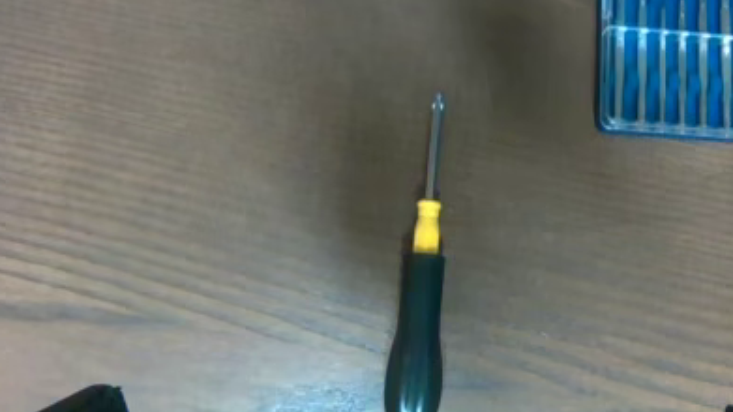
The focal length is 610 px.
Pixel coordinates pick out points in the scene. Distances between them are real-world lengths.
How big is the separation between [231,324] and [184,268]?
33mm

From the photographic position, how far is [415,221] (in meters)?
0.27

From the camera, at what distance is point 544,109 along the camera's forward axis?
0.28 meters

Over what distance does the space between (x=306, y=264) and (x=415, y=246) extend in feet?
0.17

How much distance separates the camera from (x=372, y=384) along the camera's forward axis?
10.42 inches

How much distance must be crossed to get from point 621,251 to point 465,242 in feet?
0.23

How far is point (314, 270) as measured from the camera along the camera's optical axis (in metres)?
0.27

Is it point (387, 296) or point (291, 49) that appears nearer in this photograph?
point (387, 296)

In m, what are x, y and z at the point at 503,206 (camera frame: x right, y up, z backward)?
(0.062, 0.000, -0.272)

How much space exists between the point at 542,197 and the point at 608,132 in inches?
1.72

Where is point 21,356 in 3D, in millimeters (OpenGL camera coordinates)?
(-148, -66, -279)

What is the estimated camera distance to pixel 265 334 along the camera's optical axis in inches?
10.70

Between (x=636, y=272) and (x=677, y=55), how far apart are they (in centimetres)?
10.3

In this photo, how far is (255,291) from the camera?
0.28 meters

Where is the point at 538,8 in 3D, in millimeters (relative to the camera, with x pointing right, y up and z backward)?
(83, 95, -286)

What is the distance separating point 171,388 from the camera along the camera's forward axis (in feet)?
0.89

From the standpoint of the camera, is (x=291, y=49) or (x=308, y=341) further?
(x=291, y=49)

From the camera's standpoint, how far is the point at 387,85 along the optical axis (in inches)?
11.23

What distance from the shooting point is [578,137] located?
0.900 ft

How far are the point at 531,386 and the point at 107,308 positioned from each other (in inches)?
7.43

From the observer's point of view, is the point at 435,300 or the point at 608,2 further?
the point at 608,2
